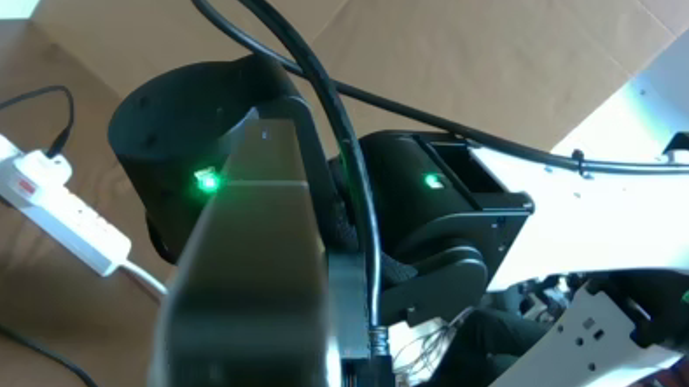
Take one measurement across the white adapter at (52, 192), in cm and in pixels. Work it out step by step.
Physical span ≈ 6.7 cm
Edge pixels: (32, 219), (71, 170)
Span in the image = sqrt((71 - 32)^2 + (219 - 170)^2) = 63 px
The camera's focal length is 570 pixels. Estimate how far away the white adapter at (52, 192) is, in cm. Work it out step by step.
Depth = focal length * physical span / span in the image = 570 * 6.7 / 63 = 60.6 cm
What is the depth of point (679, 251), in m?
0.32
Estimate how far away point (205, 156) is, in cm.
19.6
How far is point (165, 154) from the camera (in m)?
0.20
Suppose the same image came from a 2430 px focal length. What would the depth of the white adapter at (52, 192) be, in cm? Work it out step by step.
Depth = focal length * physical span / span in the image = 2430 * 6.7 / 63 = 258.4 cm
